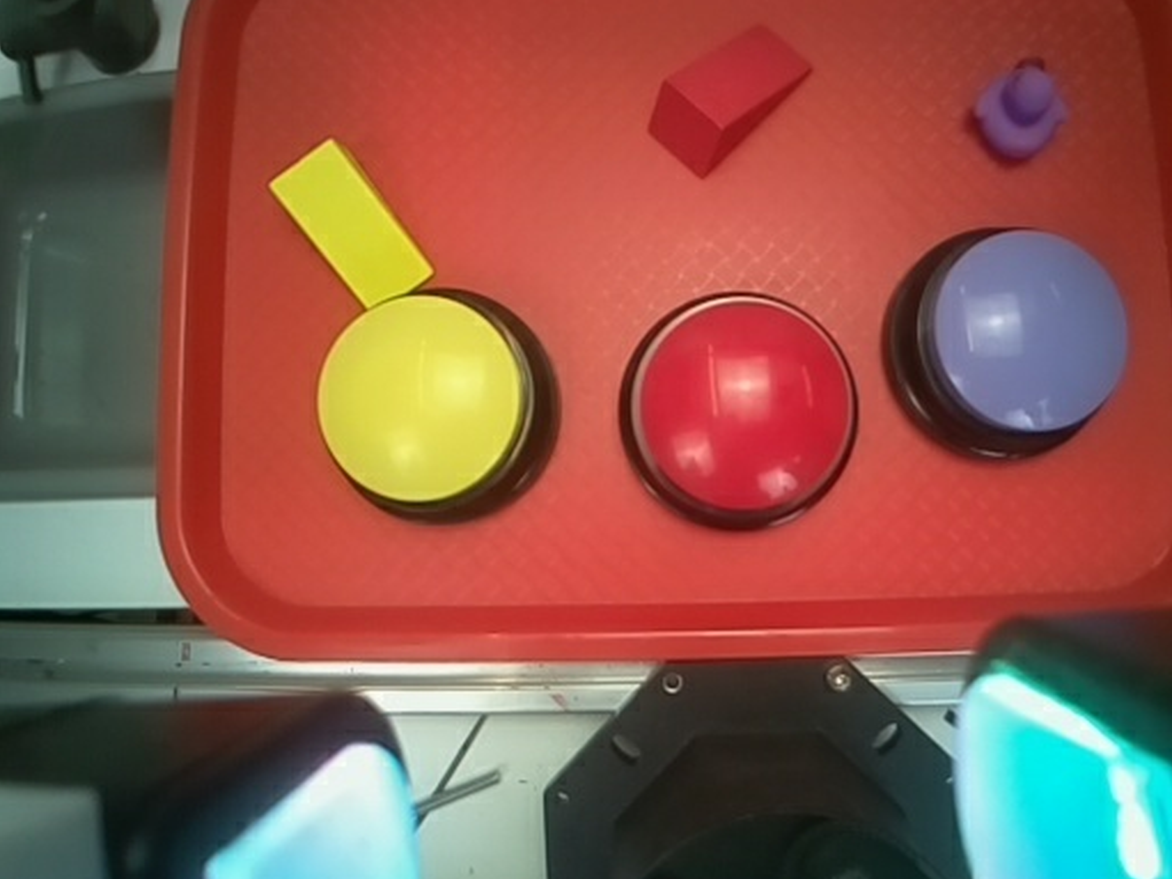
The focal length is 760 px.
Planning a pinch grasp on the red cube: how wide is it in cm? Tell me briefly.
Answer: Around 3.2 centimeters across.
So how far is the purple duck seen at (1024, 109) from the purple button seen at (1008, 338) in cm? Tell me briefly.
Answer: Around 9.4 centimeters, point to point.
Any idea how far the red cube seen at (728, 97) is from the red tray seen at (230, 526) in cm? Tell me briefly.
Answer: Close to 25.0 centimeters.
